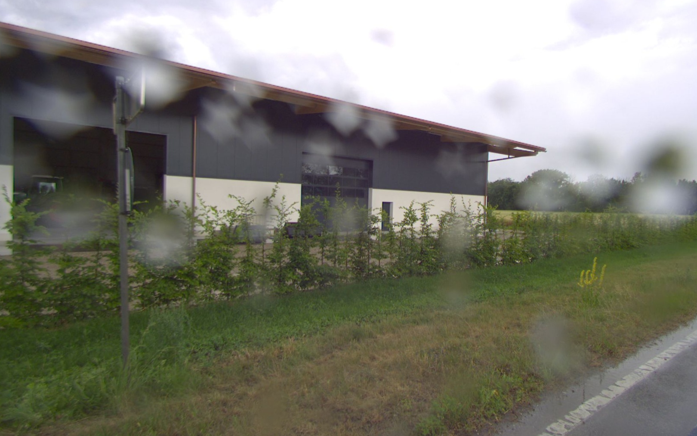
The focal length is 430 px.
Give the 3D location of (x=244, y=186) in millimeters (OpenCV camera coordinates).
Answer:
(-5945, -1733, 24751)

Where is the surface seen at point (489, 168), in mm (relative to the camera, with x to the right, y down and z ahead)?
(13271, -4480, 39590)

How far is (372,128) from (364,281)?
22734 mm

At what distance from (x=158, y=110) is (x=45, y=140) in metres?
22.2

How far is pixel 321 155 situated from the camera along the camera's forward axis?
28469 millimetres

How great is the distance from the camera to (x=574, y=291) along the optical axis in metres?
8.62

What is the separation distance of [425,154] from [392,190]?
4643 millimetres

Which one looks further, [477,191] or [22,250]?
[477,191]

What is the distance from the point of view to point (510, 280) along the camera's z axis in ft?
34.9

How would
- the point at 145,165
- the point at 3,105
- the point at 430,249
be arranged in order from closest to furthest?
the point at 430,249
the point at 3,105
the point at 145,165

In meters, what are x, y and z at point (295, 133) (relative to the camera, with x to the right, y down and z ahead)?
(-3.24, -5.02, 26.64)

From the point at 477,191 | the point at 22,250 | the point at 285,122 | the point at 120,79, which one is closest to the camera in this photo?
the point at 120,79

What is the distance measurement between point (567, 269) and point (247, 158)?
1804 centimetres

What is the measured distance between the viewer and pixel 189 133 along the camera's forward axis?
74.8 ft

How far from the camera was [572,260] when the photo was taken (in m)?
14.1

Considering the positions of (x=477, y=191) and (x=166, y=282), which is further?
(x=477, y=191)

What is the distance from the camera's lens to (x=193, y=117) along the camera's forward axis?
74.8 ft

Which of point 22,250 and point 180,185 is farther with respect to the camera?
point 180,185

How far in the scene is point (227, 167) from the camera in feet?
79.1

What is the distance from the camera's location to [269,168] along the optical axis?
25.7 m

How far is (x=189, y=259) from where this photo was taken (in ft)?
22.8

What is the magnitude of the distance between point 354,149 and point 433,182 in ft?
27.8

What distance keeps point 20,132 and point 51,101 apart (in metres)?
21.9
